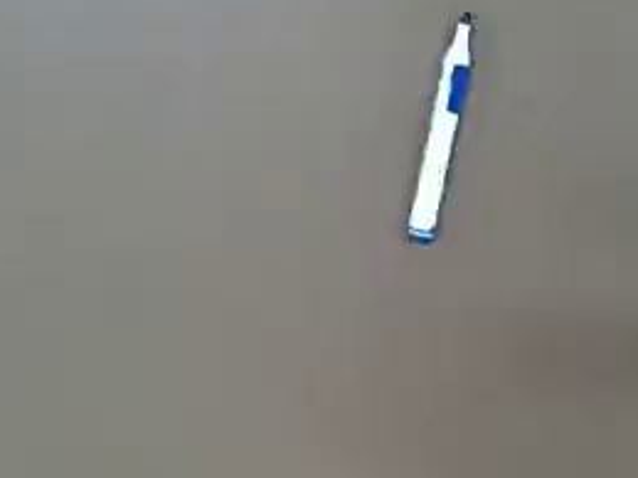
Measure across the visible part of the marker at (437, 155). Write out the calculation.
Physical span ≈ 13.7 cm
Edge pixels: (419, 242), (469, 13)
Span in the image = √((469 − 419)² + (242 − 13)²) = 234 px
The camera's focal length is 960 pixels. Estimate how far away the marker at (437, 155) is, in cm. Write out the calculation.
Distance from the camera = focal length × physical span ÷ span in the image = 960 × 13.7 ÷ 234 = 56.2 cm
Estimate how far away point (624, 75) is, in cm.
55.8
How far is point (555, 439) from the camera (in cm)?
59.3
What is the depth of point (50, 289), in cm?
60.0
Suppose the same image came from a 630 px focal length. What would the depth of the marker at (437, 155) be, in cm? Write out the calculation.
Distance from the camera = focal length × physical span ÷ span in the image = 630 × 13.7 ÷ 234 = 36.9 cm
